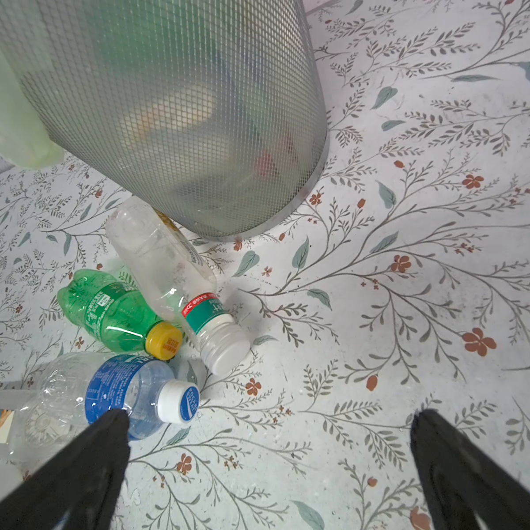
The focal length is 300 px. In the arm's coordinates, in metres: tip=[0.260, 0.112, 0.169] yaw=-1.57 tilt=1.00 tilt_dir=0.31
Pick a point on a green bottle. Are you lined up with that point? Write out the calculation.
Green bottle: at (100, 302)
Going straight down, the gripper lands at: (359, 418)
Error right in the image: about -0.225 m
Error up in the image: about 0.097 m
Image right, in the arm's axes = (cos(yaw), sin(yaw)) = (cos(-1.57), sin(-1.57)) = (0.001, -1.000)
Image up, in the arm's axes = (-sin(yaw), cos(yaw)) = (1.000, 0.001)
Move = error right * image right + error up * image up = -0.225 * (0.001, -1.000) + 0.097 * (1.000, 0.001) = (0.097, 0.225) m
Target = tip + move = (0.260, 0.112) + (0.097, 0.225) = (0.357, 0.337) m
Length of the move = sqrt(0.097^2 + 0.225^2) = 0.245 m
Lined up (within 0.02 m)? 0.245 >= 0.02, so no
